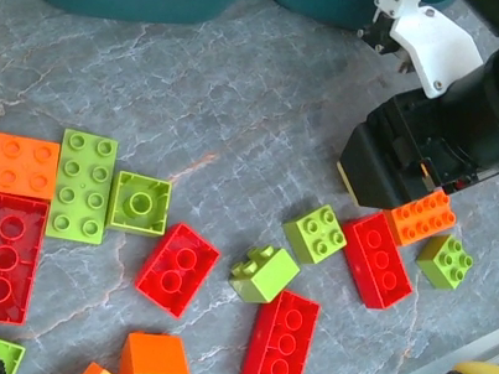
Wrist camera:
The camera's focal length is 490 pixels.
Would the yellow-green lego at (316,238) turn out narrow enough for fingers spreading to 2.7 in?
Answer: Yes
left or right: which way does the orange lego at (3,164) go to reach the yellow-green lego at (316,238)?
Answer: Right
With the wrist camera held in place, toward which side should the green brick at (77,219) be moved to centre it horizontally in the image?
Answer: Right
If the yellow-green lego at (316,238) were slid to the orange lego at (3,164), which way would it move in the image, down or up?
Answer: Up
